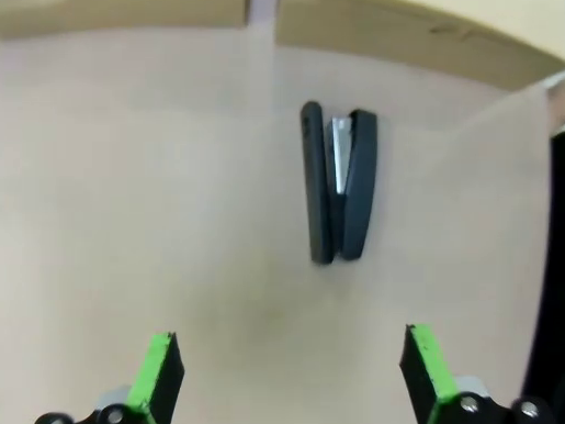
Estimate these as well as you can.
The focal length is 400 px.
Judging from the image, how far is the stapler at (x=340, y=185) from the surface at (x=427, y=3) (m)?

roughly 0.144 metres

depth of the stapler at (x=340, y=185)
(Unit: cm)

roughly 29.3 centimetres

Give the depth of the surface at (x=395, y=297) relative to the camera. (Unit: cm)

roughly 32.0 centimetres

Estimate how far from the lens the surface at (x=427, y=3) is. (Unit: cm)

roughly 22.8 centimetres

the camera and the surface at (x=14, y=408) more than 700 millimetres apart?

no

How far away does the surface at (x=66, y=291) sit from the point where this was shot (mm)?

roughly 294 millimetres

